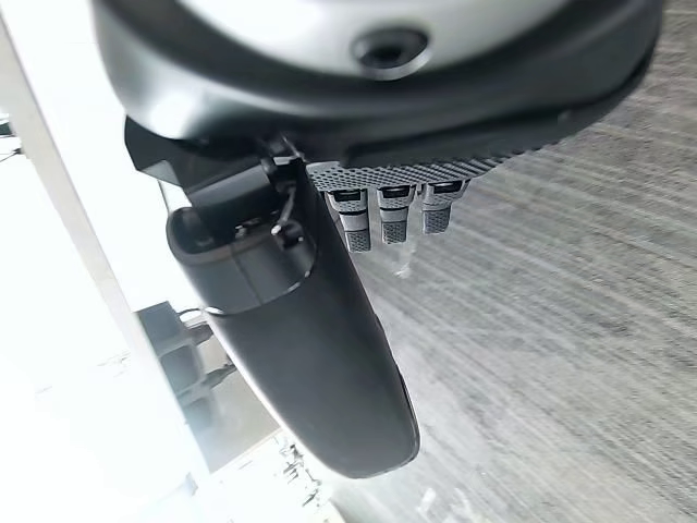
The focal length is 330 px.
Say the depth of the spot at pixel (444,251). Use centimetres. Reply in plain English.
The image puts the spot at pixel (444,251) at a depth of 82.9 centimetres.
Say the depth of the spot at pixel (447,194). Use centimetres. Reply in plain English.
The image puts the spot at pixel (447,194) at a depth of 13.9 centimetres.
Say the depth of the spot at pixel (233,339). Use centimetres. Reply in plain English.
The image puts the spot at pixel (233,339) at a depth of 6.2 centimetres.
Say the depth of the spot at pixel (417,361). Use centimetres. Reply in plain English.
The image puts the spot at pixel (417,361) at a depth of 108.9 centimetres.
Say the depth of the spot at pixel (429,275). Use centimetres. Reply in plain English.
The image puts the spot at pixel (429,275) at a depth of 90.0 centimetres.
Say the depth of the spot at pixel (386,153). Use centimetres. Reply in plain English.
The image puts the spot at pixel (386,153) at a depth of 5.9 centimetres.
Has the spot at pixel (20,63) got more than 140 centimetres of space between it and the camera?
No
